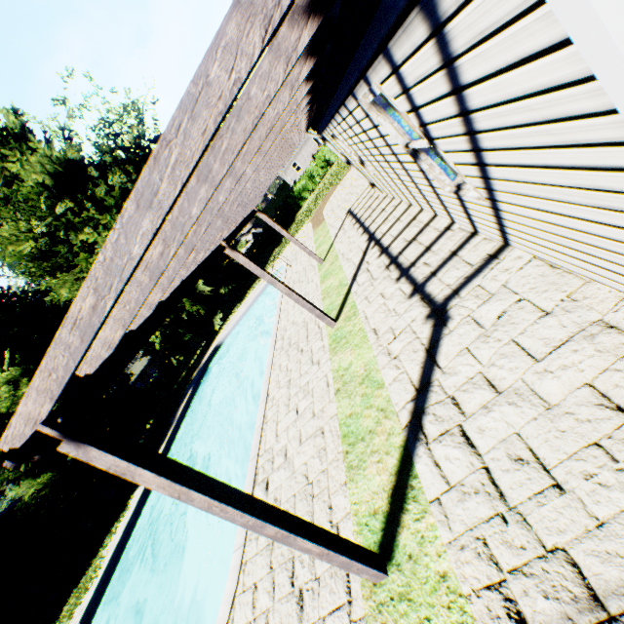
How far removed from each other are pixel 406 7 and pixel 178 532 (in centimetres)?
1762

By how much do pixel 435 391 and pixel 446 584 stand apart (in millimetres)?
1729

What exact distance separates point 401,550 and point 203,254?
4374 millimetres

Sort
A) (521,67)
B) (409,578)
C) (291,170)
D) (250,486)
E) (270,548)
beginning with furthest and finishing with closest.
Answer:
(291,170)
(250,486)
(270,548)
(409,578)
(521,67)

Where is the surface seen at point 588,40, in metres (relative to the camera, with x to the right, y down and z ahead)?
(0.91, -0.89, 1.03)

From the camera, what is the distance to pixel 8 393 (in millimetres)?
20703

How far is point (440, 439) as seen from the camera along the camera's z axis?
3.19 metres

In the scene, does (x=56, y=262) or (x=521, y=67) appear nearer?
(x=521, y=67)

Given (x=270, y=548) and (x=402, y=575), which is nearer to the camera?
(x=402, y=575)

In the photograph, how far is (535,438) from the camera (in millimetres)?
2490

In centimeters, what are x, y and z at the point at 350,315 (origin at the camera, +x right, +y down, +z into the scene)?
(84, 7, 678)

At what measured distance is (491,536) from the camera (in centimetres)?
235

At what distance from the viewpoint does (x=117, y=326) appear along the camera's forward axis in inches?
102

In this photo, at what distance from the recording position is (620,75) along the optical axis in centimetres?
105

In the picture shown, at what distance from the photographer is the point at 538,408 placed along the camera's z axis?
2.60 metres

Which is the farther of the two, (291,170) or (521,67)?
(291,170)

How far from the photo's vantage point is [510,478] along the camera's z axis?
97.3 inches

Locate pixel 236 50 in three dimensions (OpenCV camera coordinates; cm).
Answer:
(-29, -100, 119)

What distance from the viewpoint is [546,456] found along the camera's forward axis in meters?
2.36

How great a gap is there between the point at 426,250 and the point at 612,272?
3418mm

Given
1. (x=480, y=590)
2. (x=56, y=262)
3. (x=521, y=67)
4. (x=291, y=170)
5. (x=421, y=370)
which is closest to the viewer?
(x=521, y=67)

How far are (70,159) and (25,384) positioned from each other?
640 inches

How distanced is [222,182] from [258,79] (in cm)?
112
